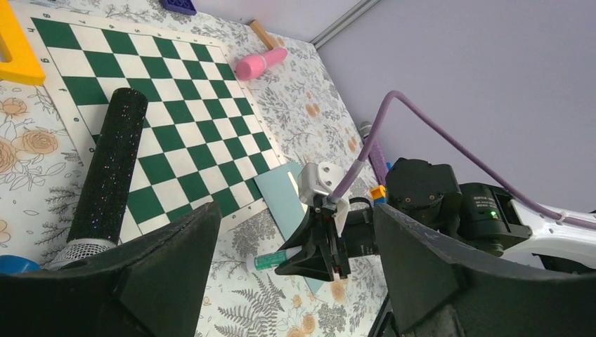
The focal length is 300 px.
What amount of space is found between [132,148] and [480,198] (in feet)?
1.266

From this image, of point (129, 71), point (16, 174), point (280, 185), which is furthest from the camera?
point (280, 185)

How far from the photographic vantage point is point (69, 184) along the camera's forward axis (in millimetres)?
296

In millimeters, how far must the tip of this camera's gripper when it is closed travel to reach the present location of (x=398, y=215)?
50

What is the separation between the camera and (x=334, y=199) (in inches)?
11.56

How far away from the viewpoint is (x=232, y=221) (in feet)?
1.417

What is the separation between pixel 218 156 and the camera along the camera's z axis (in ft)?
1.512

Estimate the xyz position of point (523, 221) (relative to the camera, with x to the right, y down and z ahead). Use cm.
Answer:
(24.8, 5.5, 33.1)

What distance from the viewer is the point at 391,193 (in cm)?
29.1

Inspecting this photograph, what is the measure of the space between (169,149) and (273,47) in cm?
44.3

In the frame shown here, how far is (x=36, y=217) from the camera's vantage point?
0.266 meters

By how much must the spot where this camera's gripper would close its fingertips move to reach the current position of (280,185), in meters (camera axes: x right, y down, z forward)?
(-0.033, 0.007, 0.399)

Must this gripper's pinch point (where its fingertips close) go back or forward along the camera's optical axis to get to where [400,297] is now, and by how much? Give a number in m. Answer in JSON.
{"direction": "back", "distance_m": 0.039}

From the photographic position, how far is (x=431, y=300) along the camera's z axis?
8.3cm

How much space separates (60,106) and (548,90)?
0.985 metres

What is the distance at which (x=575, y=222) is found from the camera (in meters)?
0.360

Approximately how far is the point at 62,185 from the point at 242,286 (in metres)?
0.236

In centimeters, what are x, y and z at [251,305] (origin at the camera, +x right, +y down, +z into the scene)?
(-6.3, 17.7, 40.0)

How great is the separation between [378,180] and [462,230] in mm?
605

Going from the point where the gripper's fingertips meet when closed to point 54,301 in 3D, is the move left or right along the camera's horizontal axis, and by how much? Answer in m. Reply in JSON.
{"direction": "left", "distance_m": 0.039}

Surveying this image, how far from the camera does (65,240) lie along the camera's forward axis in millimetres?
274

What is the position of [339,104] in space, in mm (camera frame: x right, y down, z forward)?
(126, -208, 942)

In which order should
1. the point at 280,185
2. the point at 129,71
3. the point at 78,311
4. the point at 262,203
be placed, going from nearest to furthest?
the point at 78,311 < the point at 129,71 < the point at 262,203 < the point at 280,185

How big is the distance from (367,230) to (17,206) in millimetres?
338

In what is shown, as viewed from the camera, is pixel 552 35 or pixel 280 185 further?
pixel 552 35

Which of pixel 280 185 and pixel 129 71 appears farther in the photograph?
pixel 280 185

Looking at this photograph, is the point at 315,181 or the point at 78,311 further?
the point at 315,181
